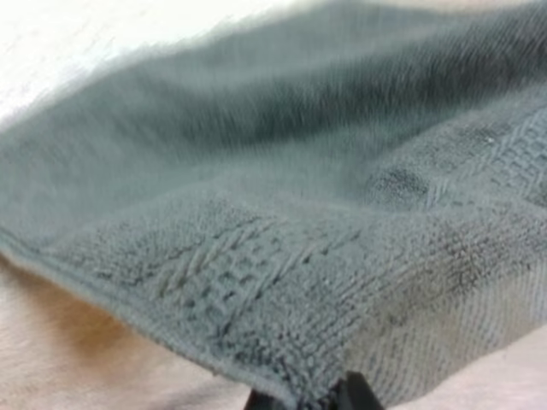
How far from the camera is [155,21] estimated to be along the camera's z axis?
298 mm

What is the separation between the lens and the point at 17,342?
0.804 ft

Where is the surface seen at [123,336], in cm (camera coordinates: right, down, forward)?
(-8.0, 6.0, 25.9)

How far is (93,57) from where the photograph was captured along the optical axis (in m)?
0.283

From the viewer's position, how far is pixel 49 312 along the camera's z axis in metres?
0.251

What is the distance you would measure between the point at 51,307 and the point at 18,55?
0.131m

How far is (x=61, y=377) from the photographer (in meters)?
0.248

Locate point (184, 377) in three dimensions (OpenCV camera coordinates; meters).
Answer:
(-0.051, 0.082, 0.264)

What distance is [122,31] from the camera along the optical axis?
0.291m

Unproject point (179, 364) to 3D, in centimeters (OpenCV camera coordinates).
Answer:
(-5.3, 7.6, 26.5)

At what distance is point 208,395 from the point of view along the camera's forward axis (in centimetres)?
26.6

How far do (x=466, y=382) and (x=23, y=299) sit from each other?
0.235 meters

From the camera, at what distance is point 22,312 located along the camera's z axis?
24.8 cm

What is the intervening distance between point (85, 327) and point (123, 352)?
22 mm

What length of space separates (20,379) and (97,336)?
0.038 meters

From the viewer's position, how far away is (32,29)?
276 millimetres

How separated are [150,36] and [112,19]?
2.2cm

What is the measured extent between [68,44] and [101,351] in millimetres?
162
